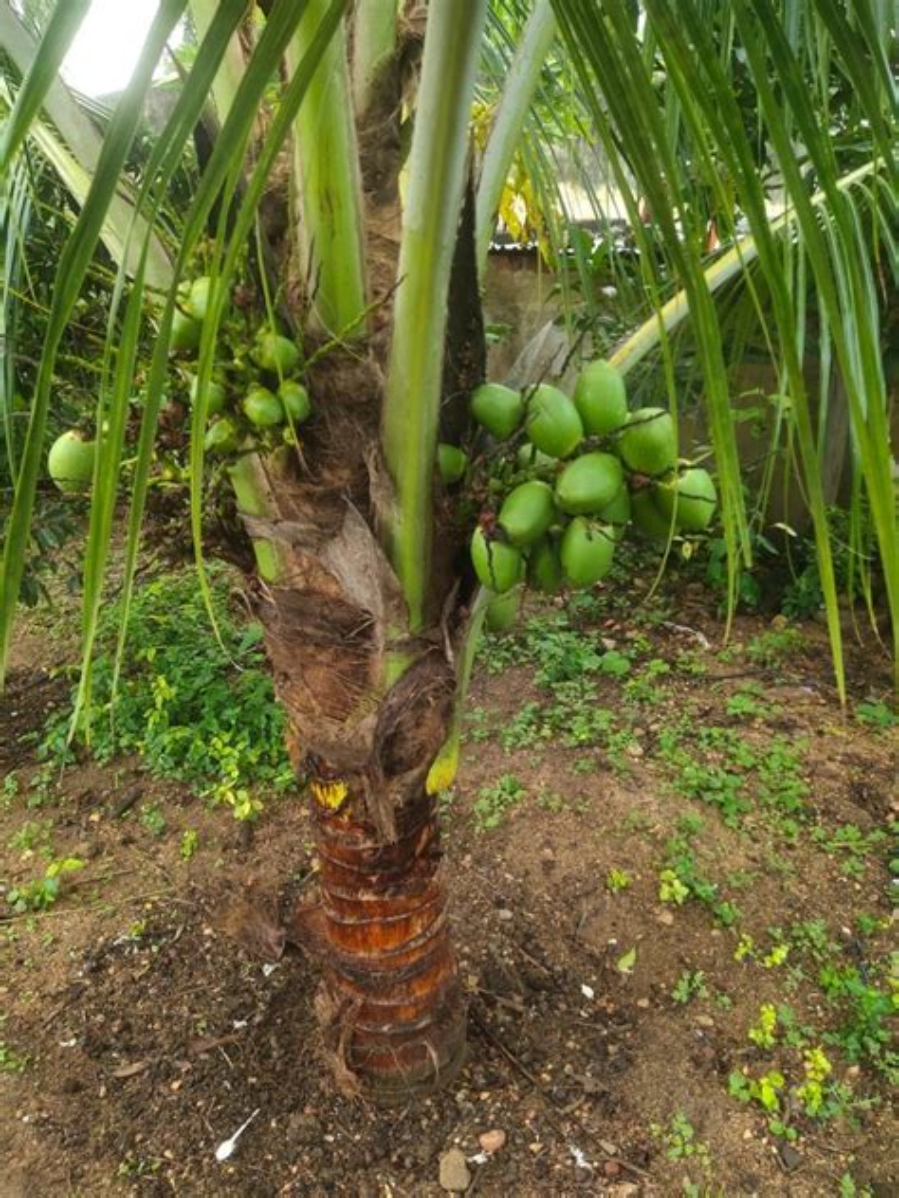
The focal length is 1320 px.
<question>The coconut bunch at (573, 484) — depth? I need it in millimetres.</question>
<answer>2816 millimetres.</answer>
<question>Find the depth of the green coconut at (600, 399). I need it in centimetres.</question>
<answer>293.7 centimetres.</answer>
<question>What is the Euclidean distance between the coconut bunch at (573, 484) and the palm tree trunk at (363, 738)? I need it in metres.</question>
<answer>1.012 metres.</answer>
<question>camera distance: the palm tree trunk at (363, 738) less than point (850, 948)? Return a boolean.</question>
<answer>True</answer>
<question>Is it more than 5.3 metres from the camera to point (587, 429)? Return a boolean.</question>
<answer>False</answer>
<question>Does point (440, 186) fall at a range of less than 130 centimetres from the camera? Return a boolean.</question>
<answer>False</answer>
